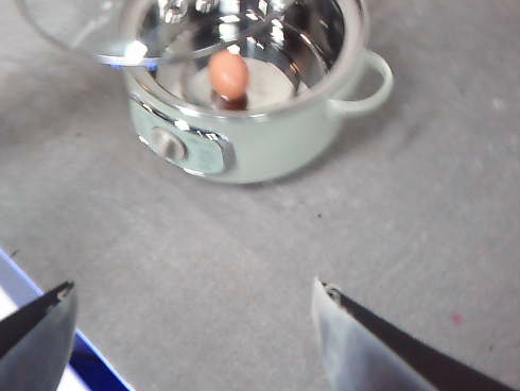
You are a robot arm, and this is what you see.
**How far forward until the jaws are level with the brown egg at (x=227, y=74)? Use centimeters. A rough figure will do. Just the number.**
40

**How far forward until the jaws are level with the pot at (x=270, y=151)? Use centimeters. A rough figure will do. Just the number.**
33

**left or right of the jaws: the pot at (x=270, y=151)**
right

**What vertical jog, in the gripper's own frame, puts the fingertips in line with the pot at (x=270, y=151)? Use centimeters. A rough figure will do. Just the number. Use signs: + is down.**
5

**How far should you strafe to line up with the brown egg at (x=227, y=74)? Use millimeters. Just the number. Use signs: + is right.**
24

